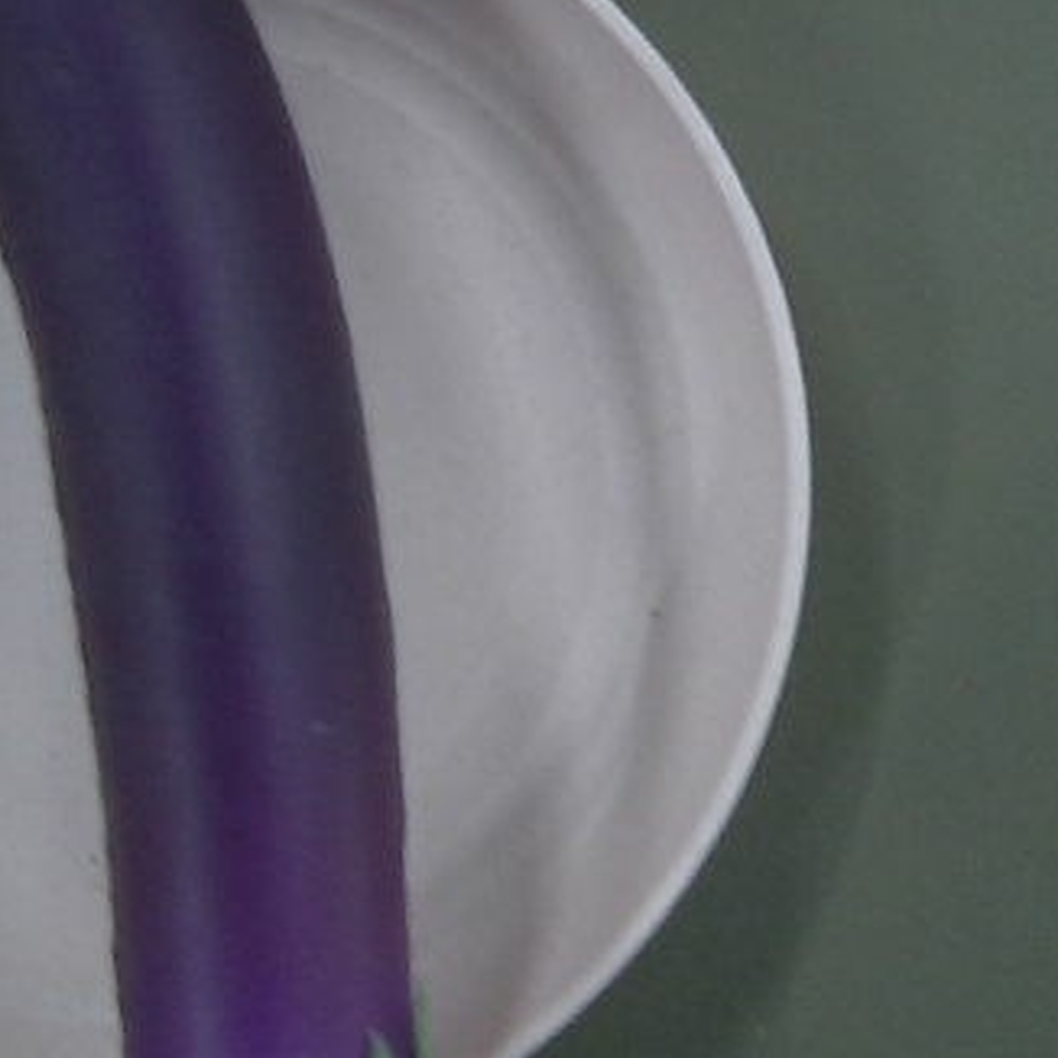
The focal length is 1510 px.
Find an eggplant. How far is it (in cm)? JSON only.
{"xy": [82, 14], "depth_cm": 17.1}
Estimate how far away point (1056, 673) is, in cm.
24.2
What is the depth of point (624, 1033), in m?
0.239
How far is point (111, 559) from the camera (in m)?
0.171
